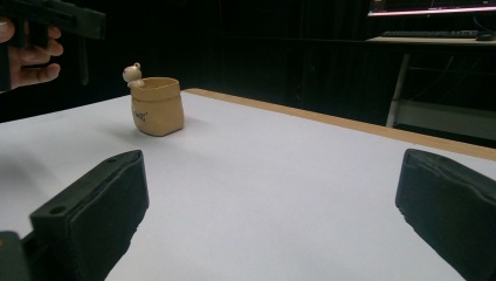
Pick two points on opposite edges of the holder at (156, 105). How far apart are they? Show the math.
Actual size ≈ 7.7 cm
Edge pixels: (131, 104), (179, 92)
Size in the image = √((179 − 131)² + (104 − 92)²) = 49 px
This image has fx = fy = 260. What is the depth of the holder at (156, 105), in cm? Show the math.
Distance = focal length × actual size / size in the image = 260 × 7.7 / 49 = 40.9 cm
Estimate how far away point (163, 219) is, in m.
0.23
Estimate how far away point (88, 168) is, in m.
0.31
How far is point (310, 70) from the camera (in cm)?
171.6
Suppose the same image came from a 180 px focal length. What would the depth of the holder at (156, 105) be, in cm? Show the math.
Distance = focal length × actual size / size in the image = 180 × 7.7 / 49 = 28.3 cm
